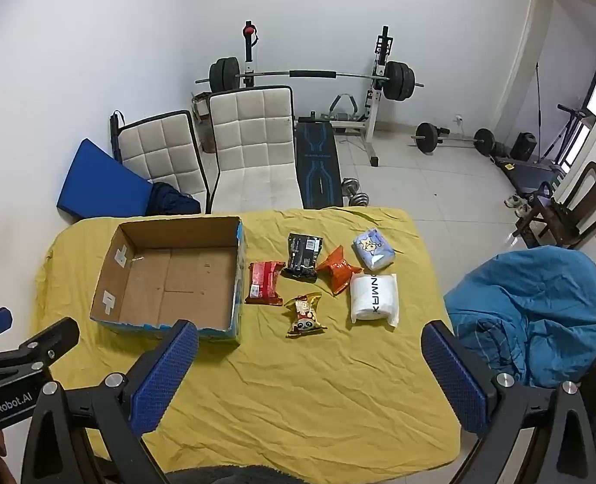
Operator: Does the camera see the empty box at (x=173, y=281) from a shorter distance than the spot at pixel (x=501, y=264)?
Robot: yes
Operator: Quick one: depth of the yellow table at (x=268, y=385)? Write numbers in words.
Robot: forty-eight centimetres
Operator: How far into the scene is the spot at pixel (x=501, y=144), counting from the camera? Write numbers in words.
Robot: two hundred twenty centimetres
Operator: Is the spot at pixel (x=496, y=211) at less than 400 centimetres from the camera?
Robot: yes
